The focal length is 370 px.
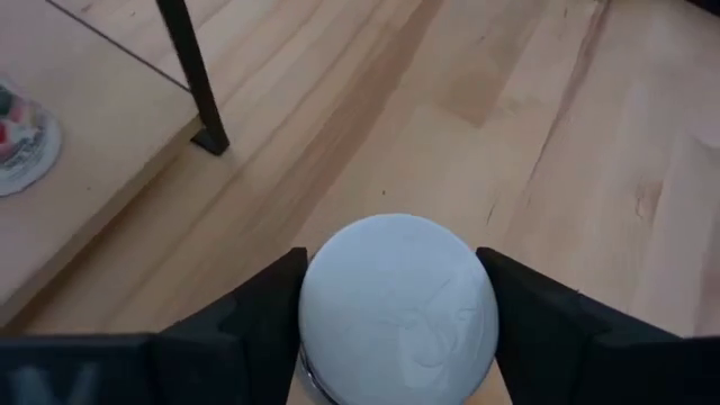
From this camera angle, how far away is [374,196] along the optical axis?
0.233m

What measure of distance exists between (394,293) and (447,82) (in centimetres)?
22.9

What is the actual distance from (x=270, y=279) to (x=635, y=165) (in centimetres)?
30.3

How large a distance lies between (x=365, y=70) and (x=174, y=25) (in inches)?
6.10

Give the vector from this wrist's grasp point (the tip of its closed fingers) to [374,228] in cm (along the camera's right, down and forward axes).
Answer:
(-0.7, -1.3, -1.6)

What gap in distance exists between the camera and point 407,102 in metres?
0.264

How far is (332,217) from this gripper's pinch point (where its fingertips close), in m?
0.119

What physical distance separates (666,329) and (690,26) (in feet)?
0.997

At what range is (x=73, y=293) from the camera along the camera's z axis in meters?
0.187

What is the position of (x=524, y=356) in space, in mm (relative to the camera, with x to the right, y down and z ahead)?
(35, 33, 79)

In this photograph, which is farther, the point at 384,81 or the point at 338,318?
the point at 384,81

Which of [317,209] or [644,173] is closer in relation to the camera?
[317,209]

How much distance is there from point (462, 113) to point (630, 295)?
165 mm

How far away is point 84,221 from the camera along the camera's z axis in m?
0.161

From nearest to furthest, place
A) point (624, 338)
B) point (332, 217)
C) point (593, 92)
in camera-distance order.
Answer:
point (624, 338), point (332, 217), point (593, 92)

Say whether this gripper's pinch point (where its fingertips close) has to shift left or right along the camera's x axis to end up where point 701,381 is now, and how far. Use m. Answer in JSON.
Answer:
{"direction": "right", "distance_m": 0.030}

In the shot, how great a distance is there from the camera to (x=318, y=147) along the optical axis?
240mm

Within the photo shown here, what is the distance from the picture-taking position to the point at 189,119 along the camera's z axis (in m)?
0.185

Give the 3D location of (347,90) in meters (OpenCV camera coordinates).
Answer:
(-0.011, -0.082, 0.260)

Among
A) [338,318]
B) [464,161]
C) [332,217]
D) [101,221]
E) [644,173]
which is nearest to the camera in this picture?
[338,318]

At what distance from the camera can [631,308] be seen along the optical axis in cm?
23.2

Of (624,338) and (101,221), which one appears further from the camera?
(101,221)

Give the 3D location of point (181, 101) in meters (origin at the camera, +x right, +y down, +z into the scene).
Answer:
(-0.094, -0.054, 0.188)

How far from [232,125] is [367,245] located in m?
0.180

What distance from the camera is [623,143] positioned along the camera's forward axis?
282 millimetres

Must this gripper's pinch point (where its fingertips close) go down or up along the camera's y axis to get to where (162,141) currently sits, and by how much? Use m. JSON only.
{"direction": "up", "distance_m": 0.051}

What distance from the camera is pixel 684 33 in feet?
1.128
